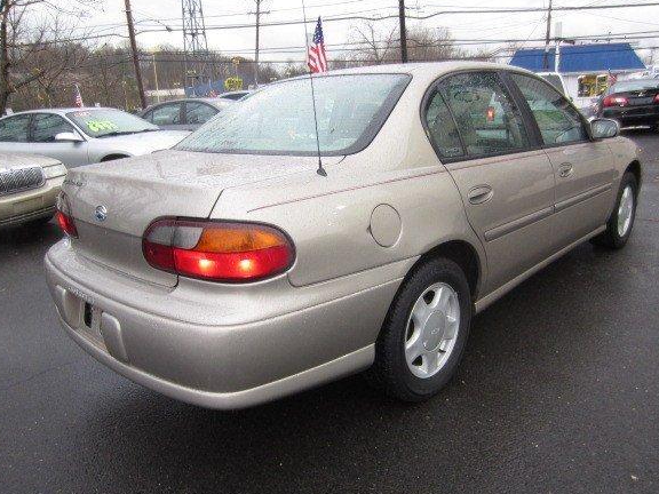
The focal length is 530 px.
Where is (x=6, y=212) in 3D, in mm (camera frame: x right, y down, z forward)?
(-3239, -350, 5334)

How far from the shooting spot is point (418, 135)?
2353 mm

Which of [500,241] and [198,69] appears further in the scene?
[198,69]

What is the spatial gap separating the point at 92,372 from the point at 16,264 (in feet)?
9.05

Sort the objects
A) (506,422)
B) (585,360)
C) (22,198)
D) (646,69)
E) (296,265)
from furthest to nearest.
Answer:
(646,69) → (22,198) → (585,360) → (506,422) → (296,265)

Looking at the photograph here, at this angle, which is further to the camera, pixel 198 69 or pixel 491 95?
pixel 198 69

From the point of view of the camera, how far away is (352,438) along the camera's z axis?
2260 mm

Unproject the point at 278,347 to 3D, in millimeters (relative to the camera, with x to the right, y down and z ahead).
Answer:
(-174, 342, 1806)

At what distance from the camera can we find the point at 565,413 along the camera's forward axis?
7.62 feet

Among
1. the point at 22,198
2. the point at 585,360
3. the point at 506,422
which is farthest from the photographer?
the point at 22,198

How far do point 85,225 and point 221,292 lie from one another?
0.88 metres

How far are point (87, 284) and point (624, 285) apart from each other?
11.2 feet

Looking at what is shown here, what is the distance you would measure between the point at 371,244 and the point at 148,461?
50.8 inches

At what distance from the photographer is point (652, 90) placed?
44.3ft

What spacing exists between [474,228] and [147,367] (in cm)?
154

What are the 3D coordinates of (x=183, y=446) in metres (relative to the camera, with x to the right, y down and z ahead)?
(-0.62, 0.85, 2.27)

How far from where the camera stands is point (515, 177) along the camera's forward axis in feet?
9.04

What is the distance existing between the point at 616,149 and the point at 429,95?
7.18 feet

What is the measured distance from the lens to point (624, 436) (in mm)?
2151

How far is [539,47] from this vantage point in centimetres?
4506

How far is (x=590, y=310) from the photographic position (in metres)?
3.33

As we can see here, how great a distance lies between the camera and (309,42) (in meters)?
2.29

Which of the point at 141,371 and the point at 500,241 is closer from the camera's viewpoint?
the point at 141,371
